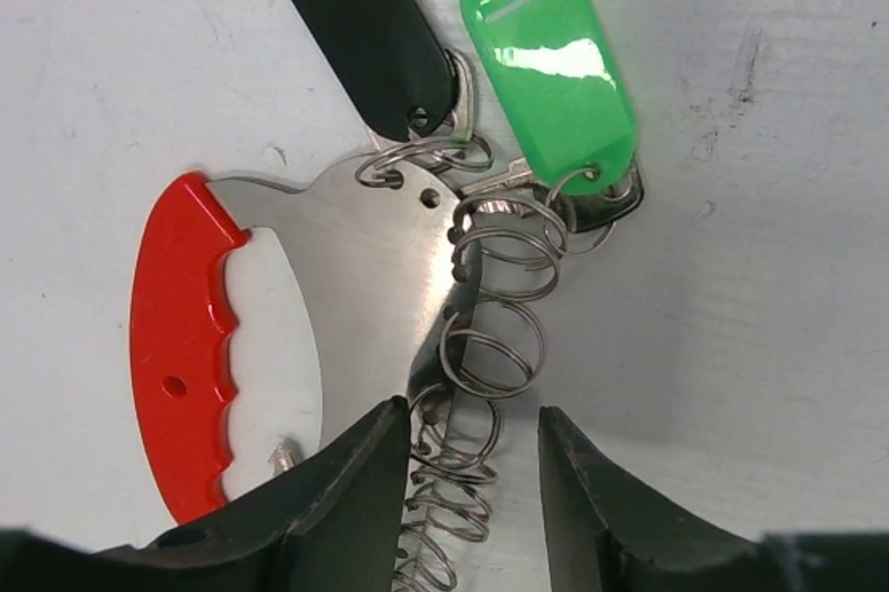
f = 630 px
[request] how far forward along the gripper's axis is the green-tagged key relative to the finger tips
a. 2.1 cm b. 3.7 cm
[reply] b.
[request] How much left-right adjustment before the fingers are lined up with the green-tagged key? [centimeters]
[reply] Right by 1.3 cm
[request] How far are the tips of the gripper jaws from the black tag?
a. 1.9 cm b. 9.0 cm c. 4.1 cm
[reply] b.
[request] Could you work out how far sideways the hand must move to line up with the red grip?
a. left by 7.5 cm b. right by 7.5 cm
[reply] a.
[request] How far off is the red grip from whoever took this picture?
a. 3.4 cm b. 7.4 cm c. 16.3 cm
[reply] c.
